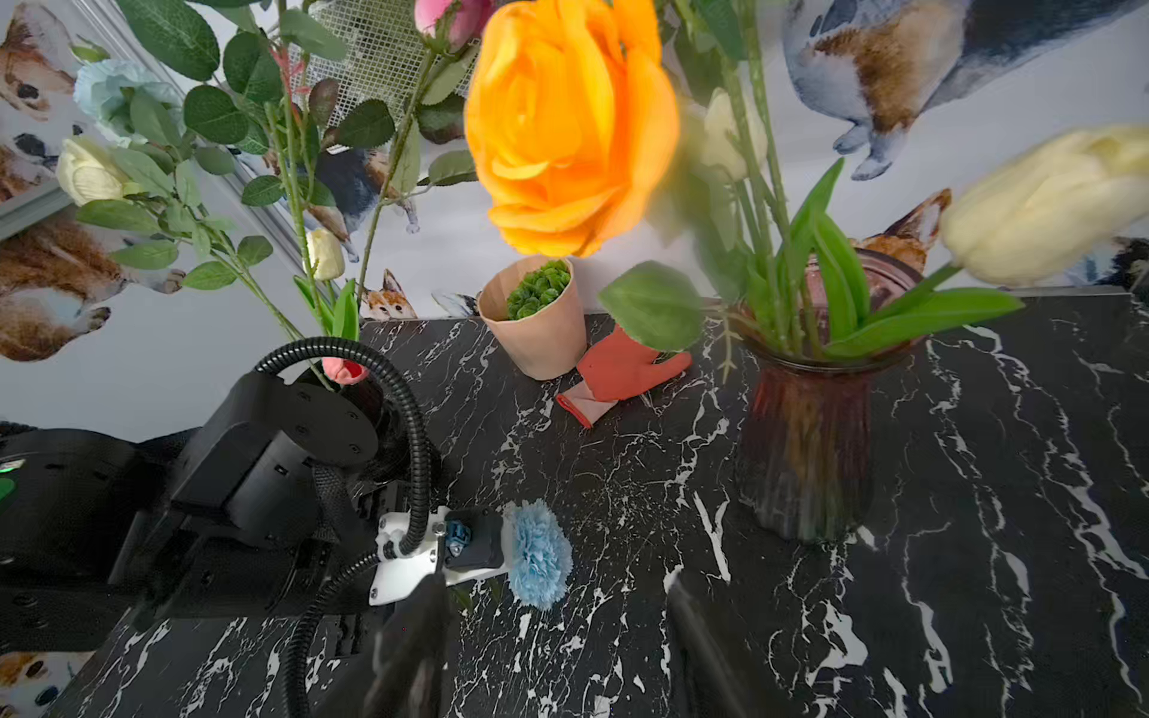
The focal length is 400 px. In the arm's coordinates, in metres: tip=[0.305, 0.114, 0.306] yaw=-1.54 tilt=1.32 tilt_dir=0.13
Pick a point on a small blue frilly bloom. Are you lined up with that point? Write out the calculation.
Small blue frilly bloom: at (537, 554)
Spot straight below the gripper: below the picture
Error right in the picture ≈ -0.071 m
Error up in the picture ≈ 0.082 m
Picture right, in the arm's axes = (cos(yaw), sin(yaw)) = (cos(-1.54), sin(-1.54)) = (0.031, -1.000)
Picture up, in the arm's axes = (-sin(yaw), cos(yaw)) = (1.000, 0.031)
Move = error right × picture right + error up × picture up = -0.071 × (0.031, -1.000) + 0.082 × (1.000, 0.031) = (0.080, 0.074) m
Goal = tip + move = (0.305, 0.114) + (0.080, 0.074) = (0.385, 0.188) m
Distance to move = √(0.080² + 0.074²) = 0.109 m
Lined up (within 0.02 m)? 0.109 ≥ 0.02, so no
